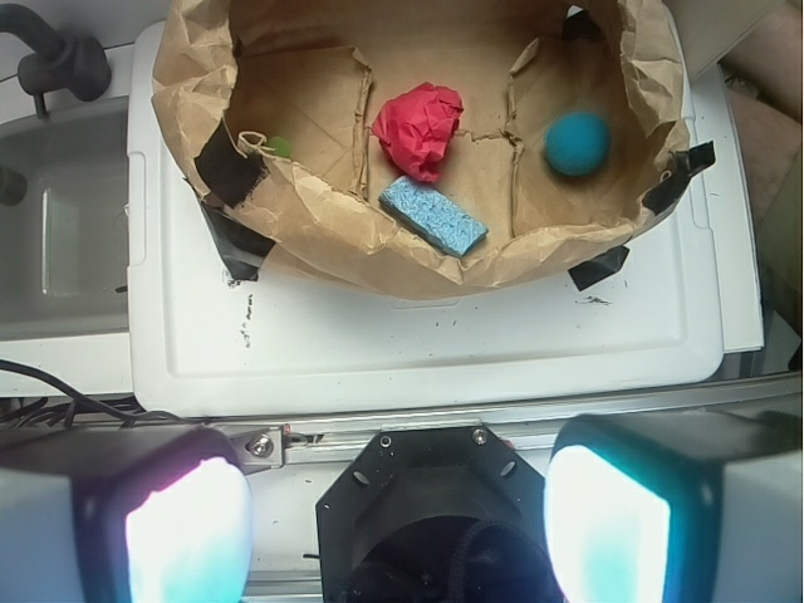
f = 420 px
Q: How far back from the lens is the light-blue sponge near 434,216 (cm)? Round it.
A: ~27 centimeters.
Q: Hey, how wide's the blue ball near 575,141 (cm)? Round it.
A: ~4 centimeters.
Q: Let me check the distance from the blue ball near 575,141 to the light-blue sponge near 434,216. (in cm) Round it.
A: ~10 centimeters.
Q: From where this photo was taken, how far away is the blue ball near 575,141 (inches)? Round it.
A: ~10 inches.
